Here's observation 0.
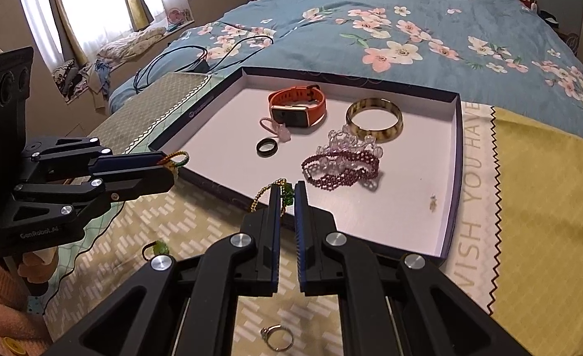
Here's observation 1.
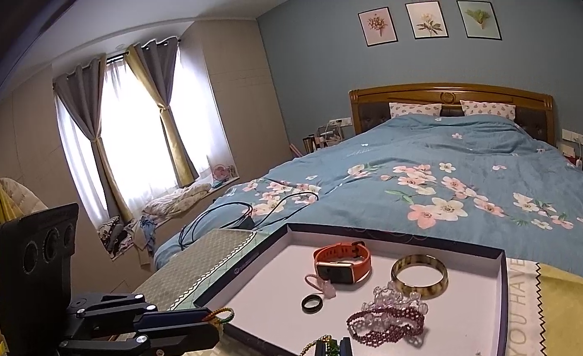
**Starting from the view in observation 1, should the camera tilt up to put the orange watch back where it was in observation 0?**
no

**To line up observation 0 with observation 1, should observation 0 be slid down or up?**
down

